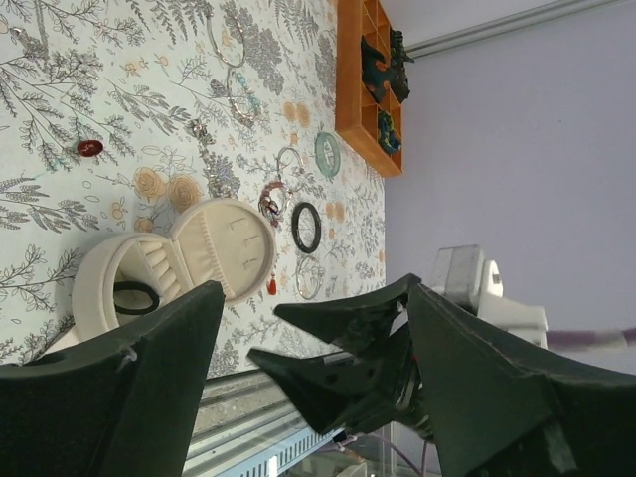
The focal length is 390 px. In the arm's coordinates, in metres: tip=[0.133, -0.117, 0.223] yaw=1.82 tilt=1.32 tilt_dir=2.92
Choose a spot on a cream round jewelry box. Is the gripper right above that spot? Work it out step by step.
Cream round jewelry box: at (222, 242)
Going straight down, the gripper lands at: (27, 298)
Gap right in the image: about 0.132 m
Gap up in the image: about 0.053 m
Image right, in the arm's axes = (cos(yaw), sin(yaw)) = (cos(1.82), sin(1.82)) = (-0.247, 0.969)
Image up, in the arm's axes = (-sin(yaw), cos(yaw)) = (-0.969, -0.247)
Move = gap right * image right + gap up * image up = 0.132 * (-0.247, 0.969) + 0.053 * (-0.969, -0.247) = (-0.084, 0.115) m
Target = tip + move = (0.133, -0.117) + (-0.084, 0.115) = (0.049, -0.002) m
Length of the move = sqrt((-0.084)^2 + 0.115^2) = 0.142 m
Lined up (within 0.02 m)? 0.142 >= 0.02, so no
